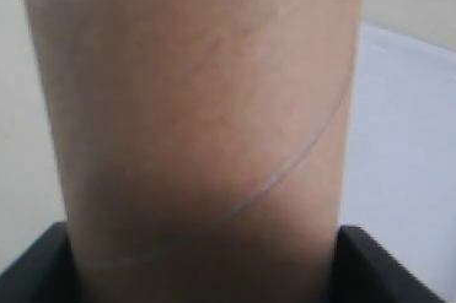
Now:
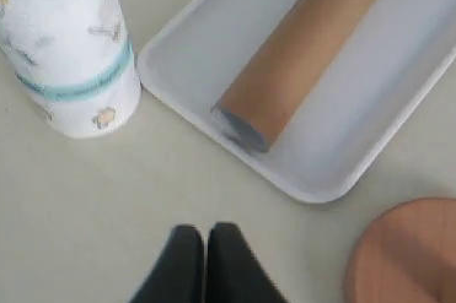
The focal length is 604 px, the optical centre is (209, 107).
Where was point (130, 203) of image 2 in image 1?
out of view
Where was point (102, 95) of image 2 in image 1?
out of view
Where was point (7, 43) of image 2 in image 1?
out of view
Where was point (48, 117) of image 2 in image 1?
out of view
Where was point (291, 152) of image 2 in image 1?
out of view
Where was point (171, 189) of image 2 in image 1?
out of view
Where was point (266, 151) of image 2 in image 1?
out of view
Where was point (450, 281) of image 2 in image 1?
out of view
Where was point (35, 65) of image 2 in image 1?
out of view
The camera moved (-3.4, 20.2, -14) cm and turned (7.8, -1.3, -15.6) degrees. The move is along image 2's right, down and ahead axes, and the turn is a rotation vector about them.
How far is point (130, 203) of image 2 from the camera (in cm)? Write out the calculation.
Match in image 1: out of view, so can't triangulate
Estimated depth ≈ 43.8 cm
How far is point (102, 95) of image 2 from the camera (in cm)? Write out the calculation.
Match in image 1: out of view, so can't triangulate
Estimated depth ≈ 42.3 cm
